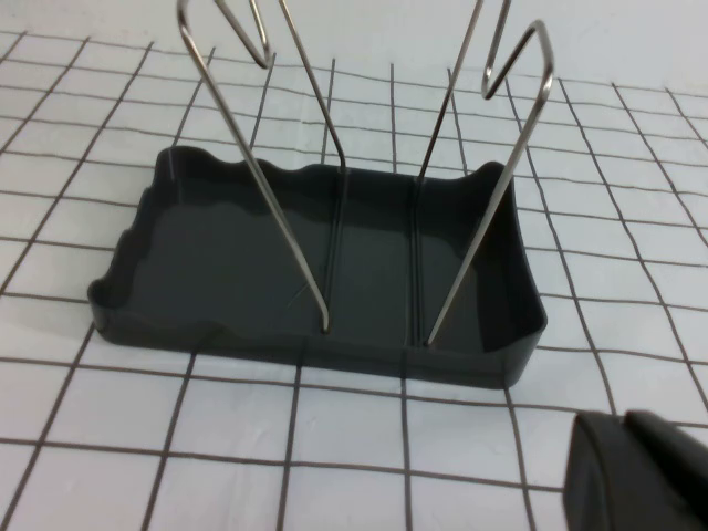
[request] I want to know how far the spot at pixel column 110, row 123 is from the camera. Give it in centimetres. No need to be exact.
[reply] approx. 46 centimetres
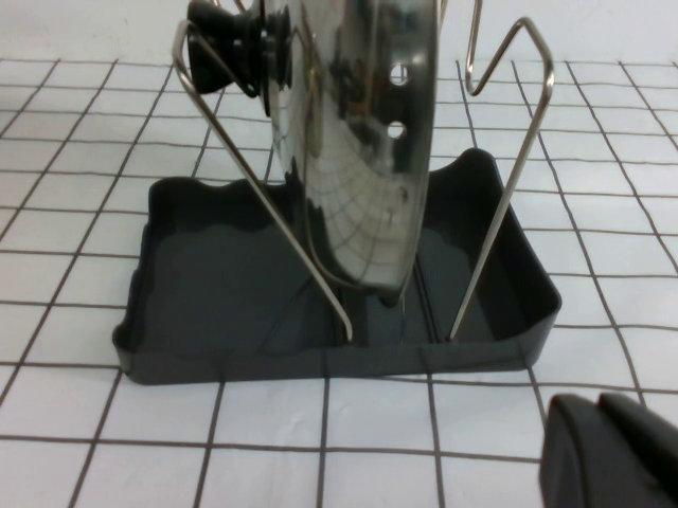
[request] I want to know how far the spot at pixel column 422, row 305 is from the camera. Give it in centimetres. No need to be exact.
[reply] approx. 34 centimetres
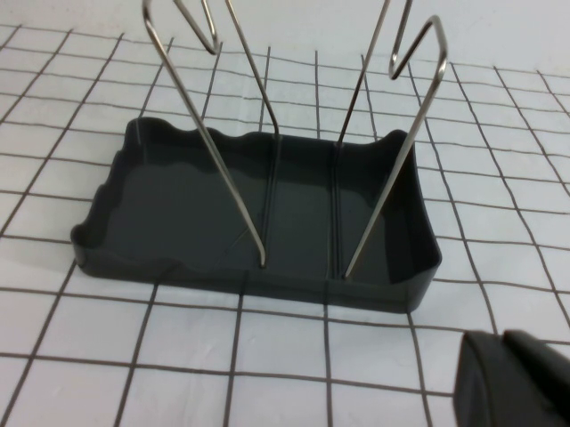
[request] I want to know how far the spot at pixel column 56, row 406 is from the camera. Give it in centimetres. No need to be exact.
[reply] approx. 25 centimetres
